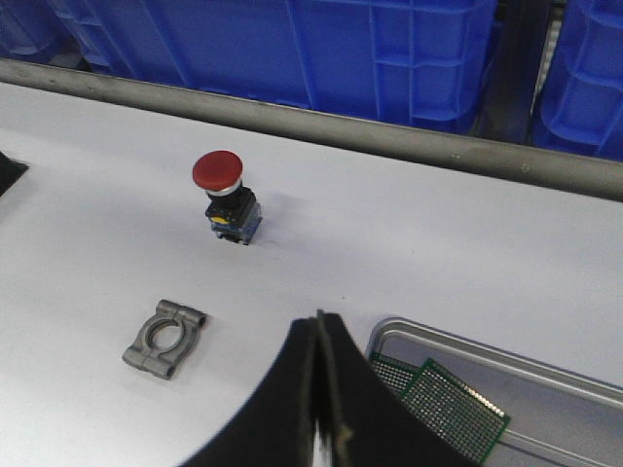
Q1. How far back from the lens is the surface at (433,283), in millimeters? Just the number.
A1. 365

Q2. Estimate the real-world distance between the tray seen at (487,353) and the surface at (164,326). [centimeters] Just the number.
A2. 23.2

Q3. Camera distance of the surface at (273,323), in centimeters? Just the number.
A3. 35.9

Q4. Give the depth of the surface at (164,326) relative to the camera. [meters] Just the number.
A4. 0.364

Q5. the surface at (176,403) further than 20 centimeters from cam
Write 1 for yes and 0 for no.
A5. 1

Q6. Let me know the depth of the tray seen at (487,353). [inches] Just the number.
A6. 12.7

